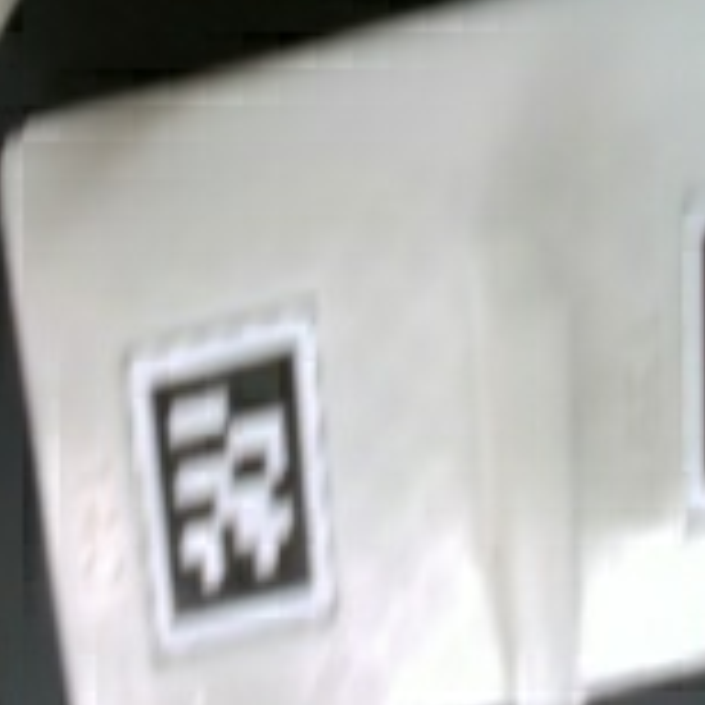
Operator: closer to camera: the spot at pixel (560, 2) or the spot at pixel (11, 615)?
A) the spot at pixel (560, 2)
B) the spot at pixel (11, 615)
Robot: A) the spot at pixel (560, 2)
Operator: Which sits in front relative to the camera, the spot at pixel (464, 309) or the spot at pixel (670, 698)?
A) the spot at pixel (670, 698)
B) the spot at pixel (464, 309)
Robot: B) the spot at pixel (464, 309)
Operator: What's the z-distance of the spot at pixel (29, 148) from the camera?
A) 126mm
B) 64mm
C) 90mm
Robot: C) 90mm
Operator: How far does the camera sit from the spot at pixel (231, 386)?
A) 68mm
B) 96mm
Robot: B) 96mm
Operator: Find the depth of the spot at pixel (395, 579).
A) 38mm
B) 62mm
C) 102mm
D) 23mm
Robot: C) 102mm
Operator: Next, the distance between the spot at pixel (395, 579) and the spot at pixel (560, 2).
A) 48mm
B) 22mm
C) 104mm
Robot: A) 48mm
